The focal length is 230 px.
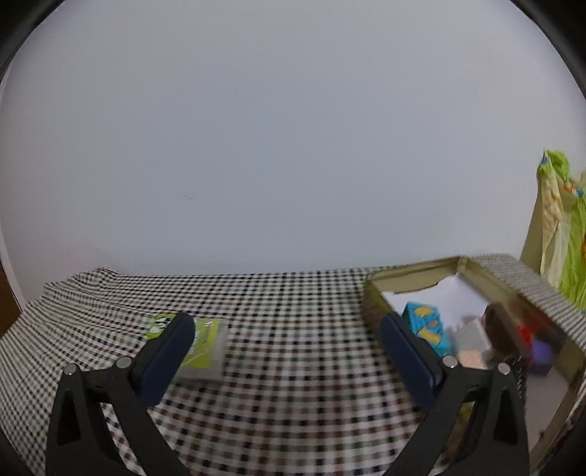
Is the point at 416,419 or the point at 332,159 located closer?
the point at 416,419

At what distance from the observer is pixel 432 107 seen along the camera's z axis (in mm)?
266

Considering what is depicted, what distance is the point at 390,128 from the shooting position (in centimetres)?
29.0

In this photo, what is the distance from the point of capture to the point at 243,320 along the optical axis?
262 millimetres

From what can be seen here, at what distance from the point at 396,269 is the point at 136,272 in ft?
1.58

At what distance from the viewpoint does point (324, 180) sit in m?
0.33

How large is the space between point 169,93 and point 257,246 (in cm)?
30.8

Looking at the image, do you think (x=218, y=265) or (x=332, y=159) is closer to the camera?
(x=332, y=159)

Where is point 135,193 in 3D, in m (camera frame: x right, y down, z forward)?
(-0.280, -0.102, 0.335)

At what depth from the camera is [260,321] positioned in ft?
0.86

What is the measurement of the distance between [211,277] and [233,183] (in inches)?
6.40

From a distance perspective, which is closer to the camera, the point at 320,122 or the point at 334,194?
the point at 320,122

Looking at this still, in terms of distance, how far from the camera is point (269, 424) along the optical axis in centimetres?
13.8

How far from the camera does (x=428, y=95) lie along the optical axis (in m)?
0.26

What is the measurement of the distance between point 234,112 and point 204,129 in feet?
0.18

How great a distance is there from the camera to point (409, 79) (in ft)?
0.82

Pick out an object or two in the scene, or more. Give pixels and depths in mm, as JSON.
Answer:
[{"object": "green packet", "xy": [199, 347], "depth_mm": 186}, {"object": "box", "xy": [414, 273], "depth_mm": 272}]

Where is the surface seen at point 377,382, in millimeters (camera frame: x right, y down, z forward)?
(82, 122, 166)
